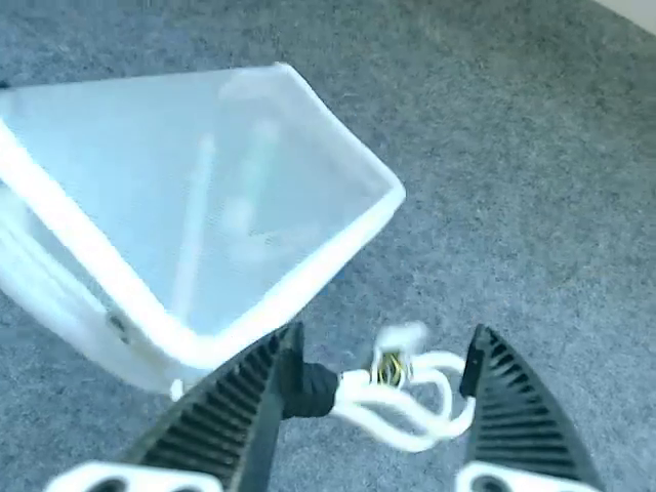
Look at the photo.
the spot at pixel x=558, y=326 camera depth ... 30.7 centimeters.
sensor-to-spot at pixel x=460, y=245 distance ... 31.6 centimeters.
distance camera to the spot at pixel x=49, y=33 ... 33.4 centimeters.
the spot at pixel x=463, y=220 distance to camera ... 32.2 centimeters.
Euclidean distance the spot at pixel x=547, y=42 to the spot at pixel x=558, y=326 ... 23.1 centimeters.
